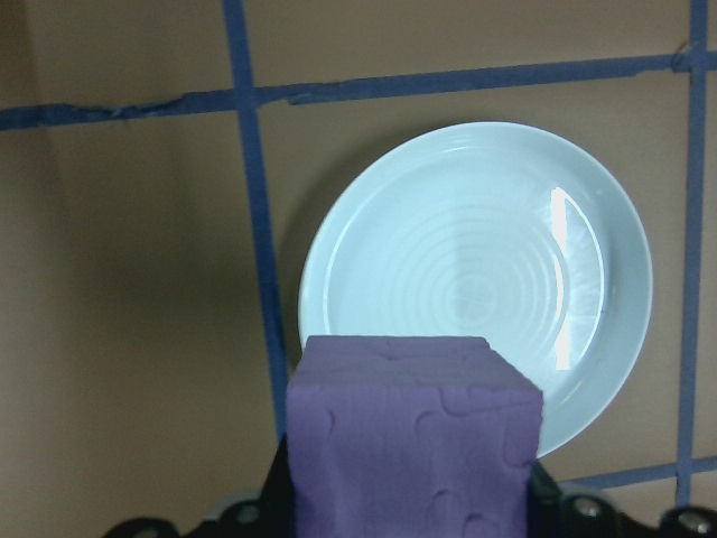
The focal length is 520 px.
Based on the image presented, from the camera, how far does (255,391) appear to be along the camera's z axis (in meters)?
0.285

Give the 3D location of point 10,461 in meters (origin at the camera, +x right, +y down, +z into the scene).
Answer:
(-0.190, 0.104, 0.278)

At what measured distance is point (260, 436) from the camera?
0.950 feet

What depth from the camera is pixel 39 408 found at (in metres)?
0.274

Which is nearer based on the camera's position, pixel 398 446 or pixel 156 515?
pixel 398 446

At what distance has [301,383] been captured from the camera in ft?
0.400

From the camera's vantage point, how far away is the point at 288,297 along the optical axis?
277mm

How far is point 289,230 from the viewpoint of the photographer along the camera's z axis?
271 millimetres

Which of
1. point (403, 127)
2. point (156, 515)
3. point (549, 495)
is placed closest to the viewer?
point (549, 495)

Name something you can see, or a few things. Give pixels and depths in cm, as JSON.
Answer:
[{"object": "purple block", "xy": [413, 443], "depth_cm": 12.2}]

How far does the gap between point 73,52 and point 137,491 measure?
23.1cm

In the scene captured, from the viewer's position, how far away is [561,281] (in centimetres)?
28.7

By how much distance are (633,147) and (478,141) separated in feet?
0.293

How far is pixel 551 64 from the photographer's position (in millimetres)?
269

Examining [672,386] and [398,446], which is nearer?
[398,446]

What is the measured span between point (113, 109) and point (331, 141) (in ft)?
0.349

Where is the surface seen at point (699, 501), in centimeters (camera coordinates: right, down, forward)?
(21.6, 15.0, 33.0)

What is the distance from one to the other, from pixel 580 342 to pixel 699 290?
78mm
